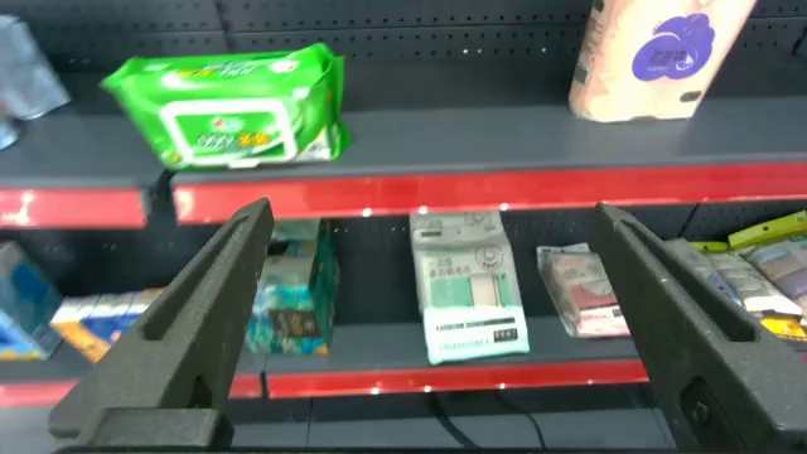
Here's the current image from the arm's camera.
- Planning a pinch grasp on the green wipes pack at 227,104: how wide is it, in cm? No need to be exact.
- ~12 cm
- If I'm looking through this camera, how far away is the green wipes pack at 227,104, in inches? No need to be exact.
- ~16 in
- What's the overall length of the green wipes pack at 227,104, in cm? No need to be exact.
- ~21 cm
